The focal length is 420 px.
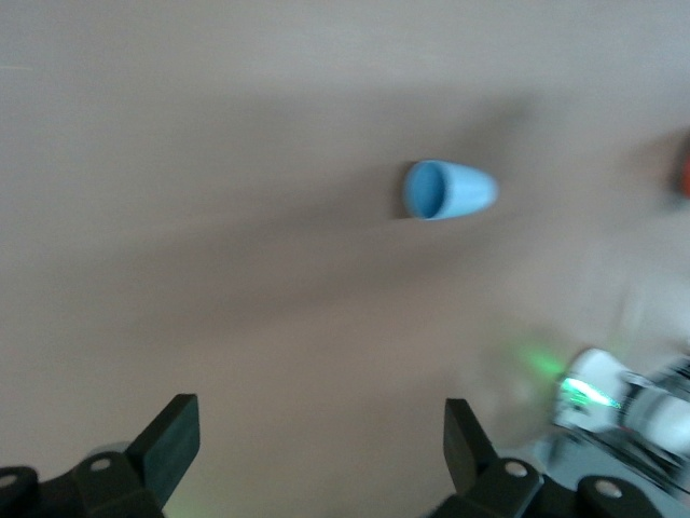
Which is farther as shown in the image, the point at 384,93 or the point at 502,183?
the point at 502,183

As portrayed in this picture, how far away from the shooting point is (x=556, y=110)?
0.692 metres

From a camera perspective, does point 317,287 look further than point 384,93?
Yes

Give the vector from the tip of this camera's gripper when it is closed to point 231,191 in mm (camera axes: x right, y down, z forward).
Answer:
(-119, -142, 295)

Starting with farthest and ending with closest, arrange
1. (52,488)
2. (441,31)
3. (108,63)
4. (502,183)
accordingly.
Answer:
(502,183)
(441,31)
(108,63)
(52,488)

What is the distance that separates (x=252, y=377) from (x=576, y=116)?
26.97 inches

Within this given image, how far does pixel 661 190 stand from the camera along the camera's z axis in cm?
97.6

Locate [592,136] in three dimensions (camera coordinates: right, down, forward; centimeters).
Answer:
(45.1, -23.5, 76.5)

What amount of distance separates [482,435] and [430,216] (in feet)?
1.529

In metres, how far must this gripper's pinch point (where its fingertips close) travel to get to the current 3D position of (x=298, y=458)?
0.549

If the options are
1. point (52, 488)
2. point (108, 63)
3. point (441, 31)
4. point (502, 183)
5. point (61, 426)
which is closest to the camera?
point (52, 488)

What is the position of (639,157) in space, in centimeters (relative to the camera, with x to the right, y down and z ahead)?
(61.6, -22.5, 87.5)

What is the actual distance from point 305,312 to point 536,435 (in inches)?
33.31

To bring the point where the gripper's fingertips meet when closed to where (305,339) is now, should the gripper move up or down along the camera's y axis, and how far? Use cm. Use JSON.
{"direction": "down", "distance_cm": 4.3}

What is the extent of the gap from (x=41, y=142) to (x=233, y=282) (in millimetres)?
228

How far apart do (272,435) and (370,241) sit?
12.49 inches

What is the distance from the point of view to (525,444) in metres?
1.063

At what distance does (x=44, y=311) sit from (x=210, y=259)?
0.542ft

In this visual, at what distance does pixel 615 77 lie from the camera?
2.423 ft

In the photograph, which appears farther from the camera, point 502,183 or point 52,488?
point 502,183

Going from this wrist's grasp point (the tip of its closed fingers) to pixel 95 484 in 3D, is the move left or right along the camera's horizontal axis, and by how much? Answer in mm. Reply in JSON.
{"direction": "left", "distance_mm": 51}

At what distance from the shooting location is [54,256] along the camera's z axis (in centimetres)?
39.5

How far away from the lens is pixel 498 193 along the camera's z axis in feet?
2.256

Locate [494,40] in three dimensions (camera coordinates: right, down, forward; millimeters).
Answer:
(202, -309, 574)

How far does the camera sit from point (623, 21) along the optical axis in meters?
0.699

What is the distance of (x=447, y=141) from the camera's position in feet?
1.949

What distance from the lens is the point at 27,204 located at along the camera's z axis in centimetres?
37.1
